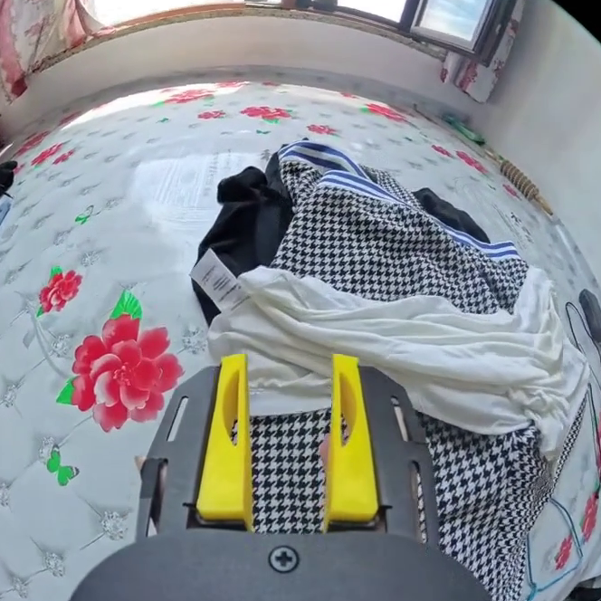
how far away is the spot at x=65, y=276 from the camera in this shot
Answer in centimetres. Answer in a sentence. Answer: From the viewpoint of this photo, the spot at x=65, y=276 is 23.0 centimetres away.
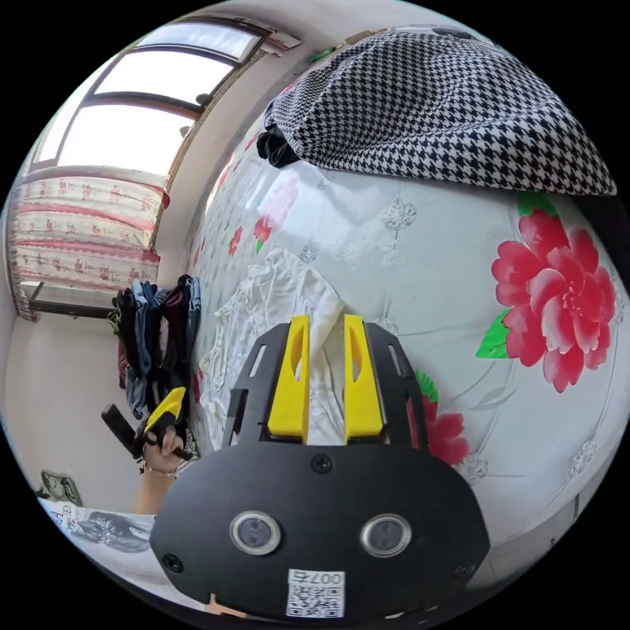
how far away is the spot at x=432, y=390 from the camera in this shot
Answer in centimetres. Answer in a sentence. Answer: From the viewpoint of this photo, the spot at x=432, y=390 is 10.3 centimetres away.
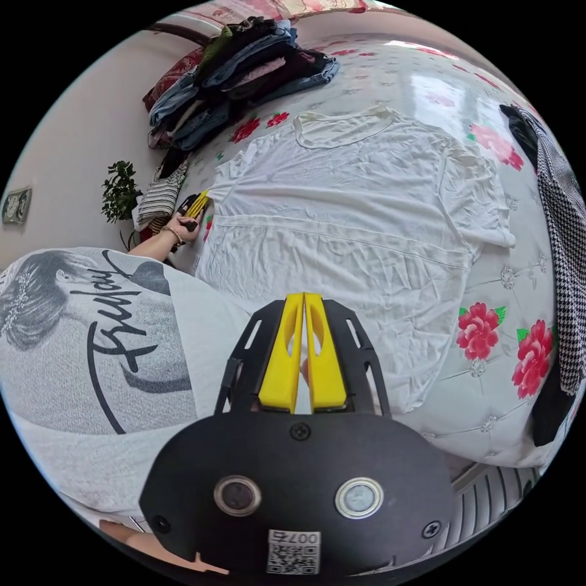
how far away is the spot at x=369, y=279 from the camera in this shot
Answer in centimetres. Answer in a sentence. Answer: From the viewpoint of this photo, the spot at x=369, y=279 is 20.1 centimetres away.
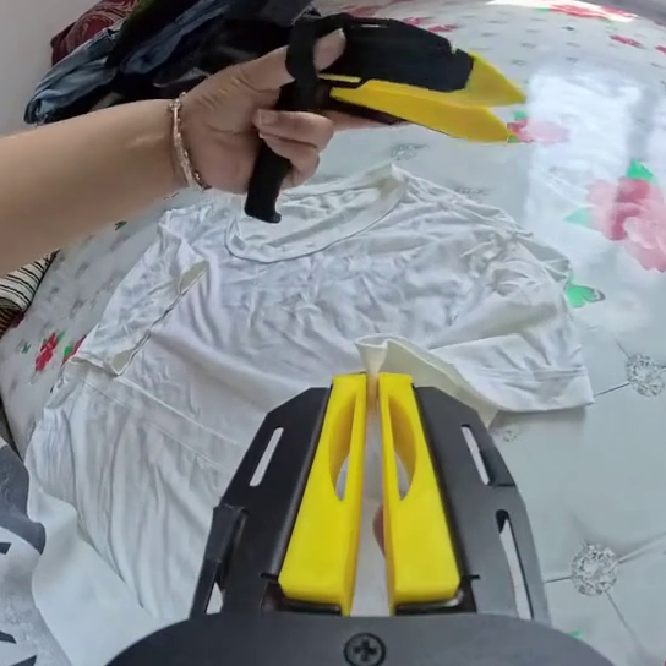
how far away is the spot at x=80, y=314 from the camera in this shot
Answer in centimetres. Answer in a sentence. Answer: From the viewpoint of this photo, the spot at x=80, y=314 is 44.6 centimetres away.
